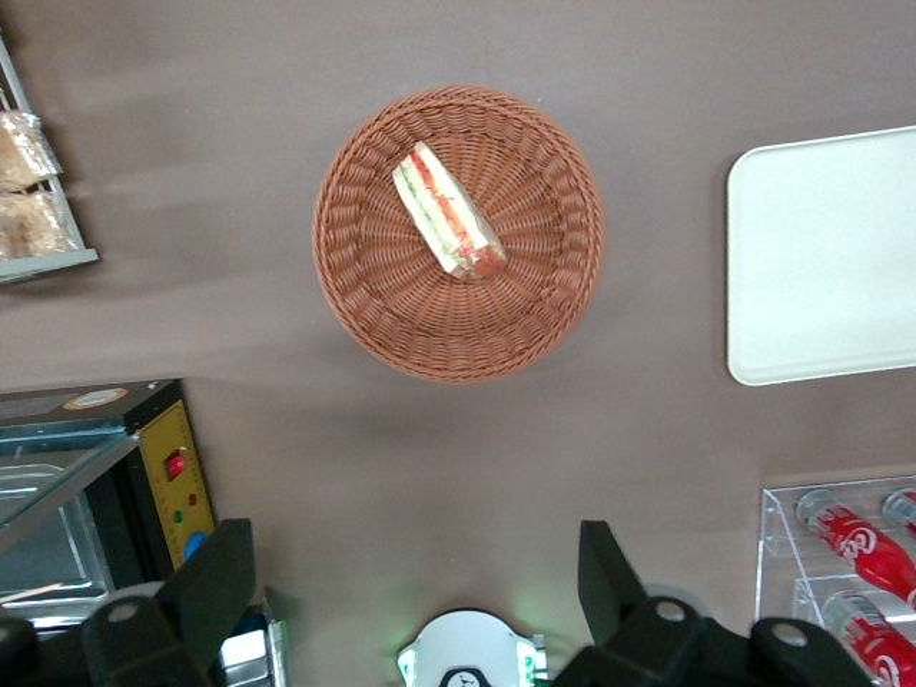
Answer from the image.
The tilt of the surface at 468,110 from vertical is 27 degrees.
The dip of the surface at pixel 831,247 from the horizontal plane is 0 degrees.
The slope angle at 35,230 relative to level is 17 degrees.
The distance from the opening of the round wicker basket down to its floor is 1.8in.
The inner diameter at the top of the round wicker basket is 10.8in.
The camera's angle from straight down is 15 degrees.
